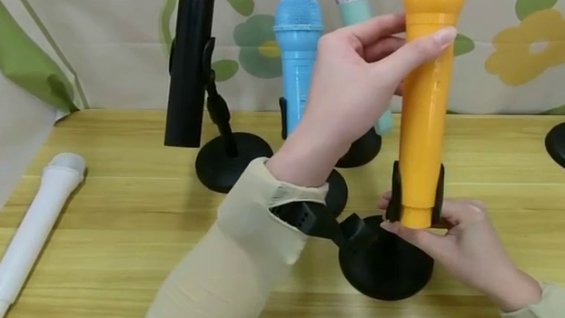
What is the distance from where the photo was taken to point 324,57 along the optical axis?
0.980ft

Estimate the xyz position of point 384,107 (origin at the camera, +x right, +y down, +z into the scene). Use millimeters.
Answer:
(69, -39, 279)

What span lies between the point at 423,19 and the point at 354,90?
2.99 inches

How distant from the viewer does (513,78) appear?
0.60m

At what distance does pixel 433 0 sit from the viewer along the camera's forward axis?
0.27 metres

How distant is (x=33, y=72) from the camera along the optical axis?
61.8cm

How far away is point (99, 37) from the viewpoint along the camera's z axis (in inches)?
24.72

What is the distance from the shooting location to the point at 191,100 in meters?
0.44

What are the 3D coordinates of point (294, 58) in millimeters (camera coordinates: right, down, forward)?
(11, -105, 391)

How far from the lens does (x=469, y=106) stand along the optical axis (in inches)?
25.86

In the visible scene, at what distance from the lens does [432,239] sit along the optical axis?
0.41m

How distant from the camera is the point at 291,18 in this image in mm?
379

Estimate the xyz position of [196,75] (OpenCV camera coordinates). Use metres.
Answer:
(-0.088, -0.096, 0.436)

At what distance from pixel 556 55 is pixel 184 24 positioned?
0.52m

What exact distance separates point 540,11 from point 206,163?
505mm

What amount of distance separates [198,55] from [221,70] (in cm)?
19.6
